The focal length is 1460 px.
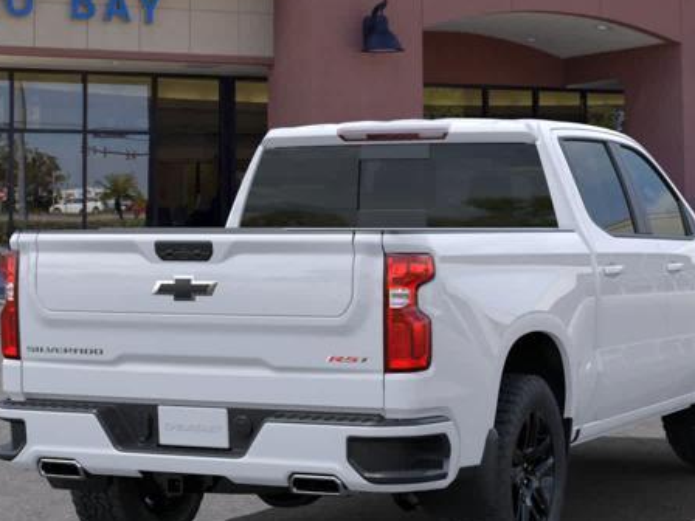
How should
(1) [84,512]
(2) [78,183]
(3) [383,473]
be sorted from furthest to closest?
1. (2) [78,183]
2. (1) [84,512]
3. (3) [383,473]

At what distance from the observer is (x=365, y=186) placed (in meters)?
7.37

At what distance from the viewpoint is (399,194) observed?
7293 mm

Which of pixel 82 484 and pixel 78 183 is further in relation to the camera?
pixel 78 183

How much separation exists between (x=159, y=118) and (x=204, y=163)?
132cm

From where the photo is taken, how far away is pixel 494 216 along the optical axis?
278 inches

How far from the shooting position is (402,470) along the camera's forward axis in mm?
5374

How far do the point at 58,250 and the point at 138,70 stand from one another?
23623mm

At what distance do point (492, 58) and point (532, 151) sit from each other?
83.8ft

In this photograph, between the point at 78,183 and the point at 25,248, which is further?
the point at 78,183

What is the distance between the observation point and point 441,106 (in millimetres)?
32129

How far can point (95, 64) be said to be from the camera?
1097 inches

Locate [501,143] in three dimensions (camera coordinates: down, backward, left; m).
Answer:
(-0.56, -7.03, -0.74)

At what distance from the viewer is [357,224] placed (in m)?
7.34

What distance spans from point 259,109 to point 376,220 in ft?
75.3

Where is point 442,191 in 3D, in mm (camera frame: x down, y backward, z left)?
(-340, -7193, -469)

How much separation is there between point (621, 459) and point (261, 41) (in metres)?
19.4

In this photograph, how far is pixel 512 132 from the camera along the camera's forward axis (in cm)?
695

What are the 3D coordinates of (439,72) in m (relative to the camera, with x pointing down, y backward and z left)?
(-4.08, -31.66, -2.00)

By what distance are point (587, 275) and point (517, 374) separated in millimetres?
752

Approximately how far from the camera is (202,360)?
18.6 ft

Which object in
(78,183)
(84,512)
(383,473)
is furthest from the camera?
(78,183)

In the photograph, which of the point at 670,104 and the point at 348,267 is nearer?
the point at 348,267
